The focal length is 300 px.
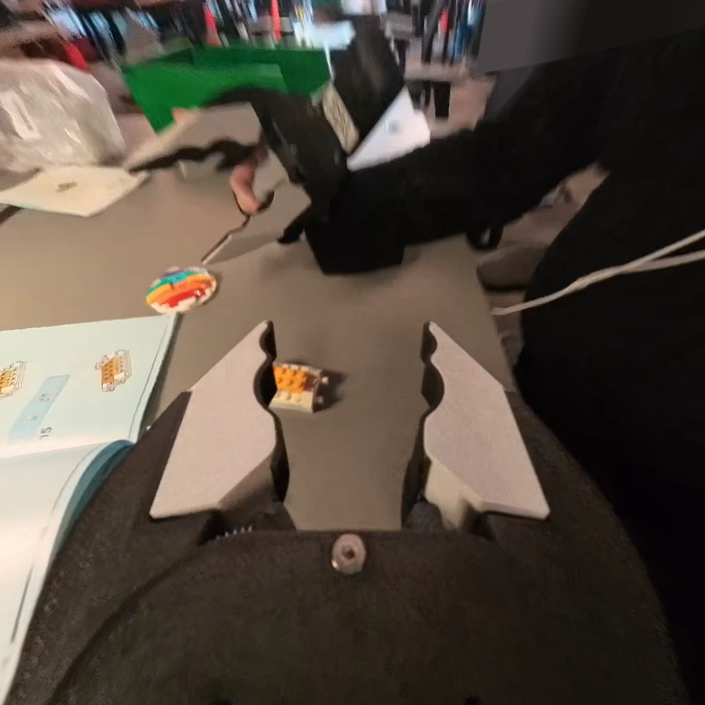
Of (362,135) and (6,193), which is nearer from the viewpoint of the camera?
(362,135)

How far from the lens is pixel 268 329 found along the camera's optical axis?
0.124 m

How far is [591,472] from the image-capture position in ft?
0.590

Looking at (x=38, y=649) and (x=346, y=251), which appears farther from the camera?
(x=346, y=251)

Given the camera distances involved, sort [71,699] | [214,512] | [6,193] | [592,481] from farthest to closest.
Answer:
[6,193], [592,481], [214,512], [71,699]

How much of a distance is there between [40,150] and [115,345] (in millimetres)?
435

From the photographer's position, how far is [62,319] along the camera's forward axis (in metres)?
0.273

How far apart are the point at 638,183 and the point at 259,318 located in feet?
0.935

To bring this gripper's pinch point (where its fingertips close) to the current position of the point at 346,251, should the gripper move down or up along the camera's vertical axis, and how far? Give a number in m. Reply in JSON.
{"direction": "up", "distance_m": 0.092}

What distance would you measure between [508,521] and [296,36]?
4.177 metres

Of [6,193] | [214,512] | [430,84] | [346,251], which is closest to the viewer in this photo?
[214,512]

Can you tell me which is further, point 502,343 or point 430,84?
point 430,84

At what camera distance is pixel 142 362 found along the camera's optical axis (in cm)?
23.8

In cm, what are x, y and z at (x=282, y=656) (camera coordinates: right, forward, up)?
(-0.9, 4.0, -4.1)

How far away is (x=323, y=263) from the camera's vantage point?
30.9 centimetres

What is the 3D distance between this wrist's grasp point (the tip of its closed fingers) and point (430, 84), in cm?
126.7

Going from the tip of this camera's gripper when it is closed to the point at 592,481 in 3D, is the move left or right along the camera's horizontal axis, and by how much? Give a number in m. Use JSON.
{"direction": "right", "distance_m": 0.146}

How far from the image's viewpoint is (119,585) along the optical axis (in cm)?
4.9

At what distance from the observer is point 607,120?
228 mm

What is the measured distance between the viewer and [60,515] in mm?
141

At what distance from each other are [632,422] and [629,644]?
0.156m

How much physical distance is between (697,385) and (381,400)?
0.524 ft

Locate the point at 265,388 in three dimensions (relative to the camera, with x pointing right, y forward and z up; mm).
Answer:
(-29, 99, -12)

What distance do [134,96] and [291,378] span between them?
0.609m

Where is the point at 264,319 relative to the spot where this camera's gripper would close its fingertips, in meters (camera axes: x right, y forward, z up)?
(-0.081, 0.118, 0.015)

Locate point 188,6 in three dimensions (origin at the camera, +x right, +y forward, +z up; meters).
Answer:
(-1.708, 3.089, 3.614)

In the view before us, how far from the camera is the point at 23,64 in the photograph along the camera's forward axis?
0.409 meters
